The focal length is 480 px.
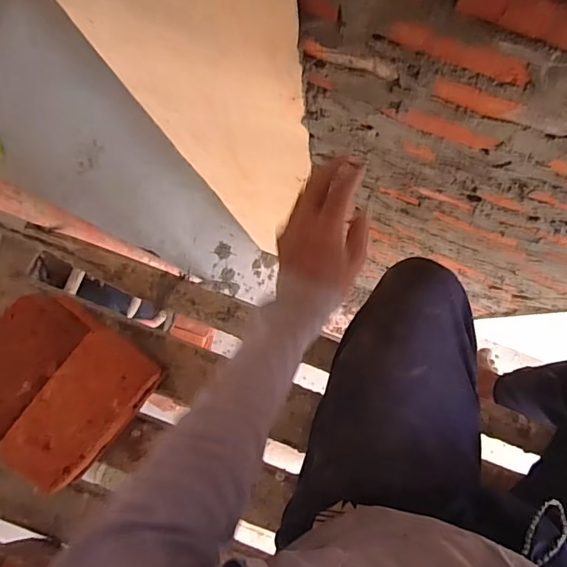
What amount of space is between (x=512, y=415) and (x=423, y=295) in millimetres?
205

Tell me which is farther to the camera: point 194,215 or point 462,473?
point 194,215

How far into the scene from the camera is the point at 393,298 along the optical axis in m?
0.522

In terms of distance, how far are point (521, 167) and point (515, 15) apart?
0.228m

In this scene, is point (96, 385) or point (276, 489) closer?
point (96, 385)

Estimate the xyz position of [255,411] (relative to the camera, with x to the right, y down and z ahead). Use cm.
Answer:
(-2.1, 10.9, 40.2)

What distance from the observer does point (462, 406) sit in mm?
485

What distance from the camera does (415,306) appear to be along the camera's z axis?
0.504 m

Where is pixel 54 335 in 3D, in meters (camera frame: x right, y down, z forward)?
(-0.231, 0.055, 0.516)

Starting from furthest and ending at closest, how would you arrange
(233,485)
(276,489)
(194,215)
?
(194,215) > (276,489) > (233,485)

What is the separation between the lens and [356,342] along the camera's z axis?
529 mm

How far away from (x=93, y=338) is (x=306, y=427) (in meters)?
0.257

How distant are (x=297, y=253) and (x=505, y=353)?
1.971 meters

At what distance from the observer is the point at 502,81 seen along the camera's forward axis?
0.433 metres

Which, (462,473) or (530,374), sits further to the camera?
(530,374)

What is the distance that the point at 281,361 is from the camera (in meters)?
0.417

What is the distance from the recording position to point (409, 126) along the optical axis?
567 millimetres

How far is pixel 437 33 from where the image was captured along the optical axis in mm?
412

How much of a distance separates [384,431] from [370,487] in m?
0.056

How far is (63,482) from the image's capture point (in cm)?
50.6

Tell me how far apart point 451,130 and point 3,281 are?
0.562 metres

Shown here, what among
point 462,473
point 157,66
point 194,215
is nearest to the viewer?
point 462,473

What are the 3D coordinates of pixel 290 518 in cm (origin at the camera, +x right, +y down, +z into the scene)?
(1.0, 24.7, 49.0)
